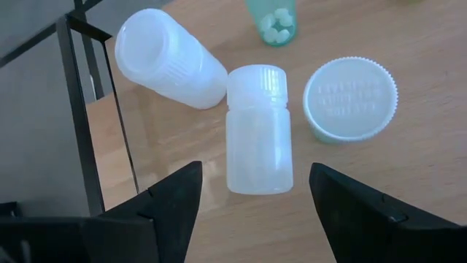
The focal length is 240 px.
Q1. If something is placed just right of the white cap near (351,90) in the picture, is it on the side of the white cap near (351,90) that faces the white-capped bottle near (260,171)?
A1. no

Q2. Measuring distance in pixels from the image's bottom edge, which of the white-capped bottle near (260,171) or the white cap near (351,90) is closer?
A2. the white-capped bottle

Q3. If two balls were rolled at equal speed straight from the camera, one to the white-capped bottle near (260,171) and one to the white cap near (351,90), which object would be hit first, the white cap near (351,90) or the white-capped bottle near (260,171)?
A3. the white cap

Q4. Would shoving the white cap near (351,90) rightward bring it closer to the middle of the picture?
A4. no

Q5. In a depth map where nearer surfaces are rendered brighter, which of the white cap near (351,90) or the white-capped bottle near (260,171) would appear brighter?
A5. the white cap

